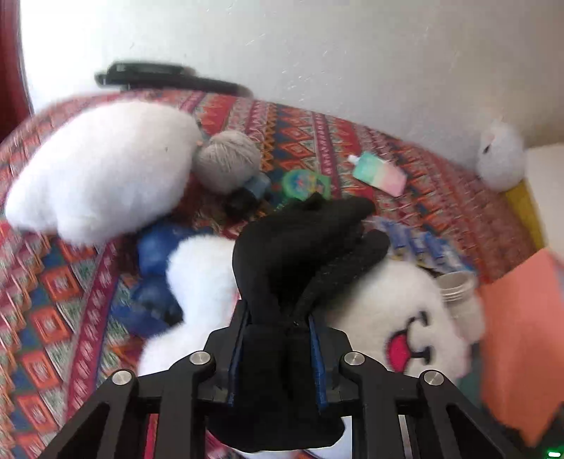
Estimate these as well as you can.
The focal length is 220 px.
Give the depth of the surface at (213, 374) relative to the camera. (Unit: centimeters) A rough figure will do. Approximately 6 centimeters
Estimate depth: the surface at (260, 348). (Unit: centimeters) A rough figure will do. Approximately 8 centimeters
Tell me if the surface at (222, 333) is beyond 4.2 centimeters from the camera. Yep
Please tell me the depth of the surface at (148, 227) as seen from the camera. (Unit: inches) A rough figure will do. Approximately 8 inches
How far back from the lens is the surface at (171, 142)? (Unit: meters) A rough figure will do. Approximately 0.18 meters
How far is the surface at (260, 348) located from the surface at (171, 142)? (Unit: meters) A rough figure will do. Approximately 0.20 meters
